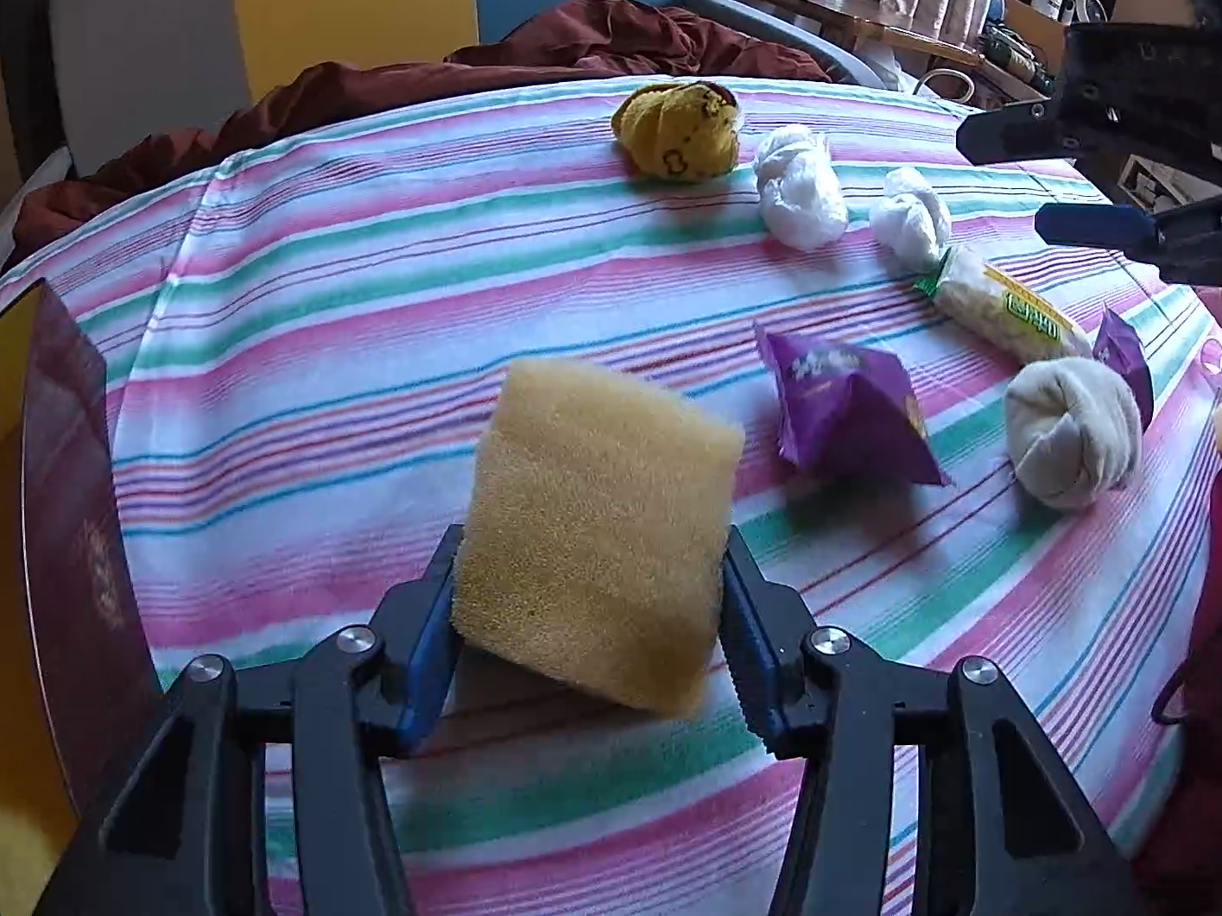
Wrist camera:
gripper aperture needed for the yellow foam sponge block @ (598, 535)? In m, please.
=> 0.052 m
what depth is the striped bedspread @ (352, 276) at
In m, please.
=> 0.202 m
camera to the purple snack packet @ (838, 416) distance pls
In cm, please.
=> 13.4 cm
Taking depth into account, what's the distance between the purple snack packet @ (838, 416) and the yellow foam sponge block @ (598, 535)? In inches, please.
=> 3.0 in
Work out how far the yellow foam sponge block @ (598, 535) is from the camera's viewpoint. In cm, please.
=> 10.2 cm
